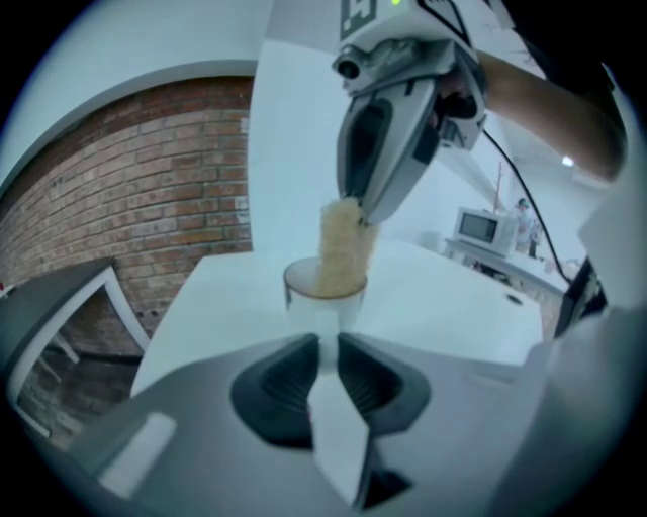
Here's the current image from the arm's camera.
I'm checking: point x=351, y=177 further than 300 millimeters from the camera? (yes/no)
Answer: No.
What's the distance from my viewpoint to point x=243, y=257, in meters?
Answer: 0.384
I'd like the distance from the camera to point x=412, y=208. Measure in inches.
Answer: 35.9
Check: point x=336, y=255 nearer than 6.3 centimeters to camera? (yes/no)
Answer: No.
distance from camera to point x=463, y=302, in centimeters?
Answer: 24.1
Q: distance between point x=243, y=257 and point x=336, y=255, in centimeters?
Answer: 35.8
